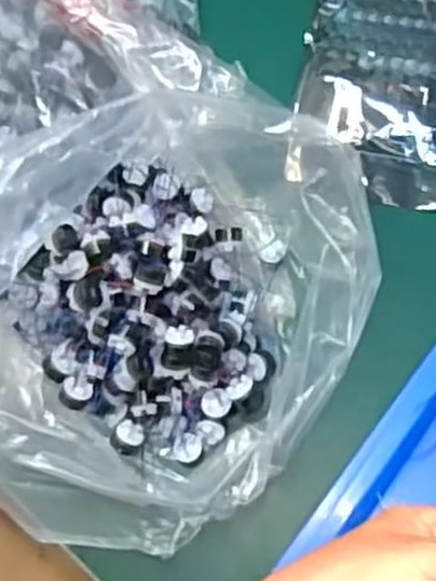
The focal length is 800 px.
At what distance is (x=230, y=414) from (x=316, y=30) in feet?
1.149

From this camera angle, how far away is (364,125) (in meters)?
0.672

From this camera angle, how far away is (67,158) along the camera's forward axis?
514mm

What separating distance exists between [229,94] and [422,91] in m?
0.163

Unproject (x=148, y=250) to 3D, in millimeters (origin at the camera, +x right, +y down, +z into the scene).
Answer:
(-51, -30, 597)

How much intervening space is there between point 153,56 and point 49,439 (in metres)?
0.304

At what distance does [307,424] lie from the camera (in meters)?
0.578

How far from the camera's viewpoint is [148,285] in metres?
0.575

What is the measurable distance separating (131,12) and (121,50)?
1.57 inches

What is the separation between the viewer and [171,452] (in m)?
0.612

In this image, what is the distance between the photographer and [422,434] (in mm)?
601

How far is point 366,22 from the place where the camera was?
705mm

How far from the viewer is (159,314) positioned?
0.595 m

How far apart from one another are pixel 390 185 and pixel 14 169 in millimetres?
320

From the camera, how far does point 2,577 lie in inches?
56.46

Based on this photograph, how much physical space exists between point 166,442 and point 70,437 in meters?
0.073

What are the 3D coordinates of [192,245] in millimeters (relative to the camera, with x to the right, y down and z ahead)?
(-18, -34, 595)

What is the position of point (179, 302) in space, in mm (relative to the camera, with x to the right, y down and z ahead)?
(-27, 8, 587)
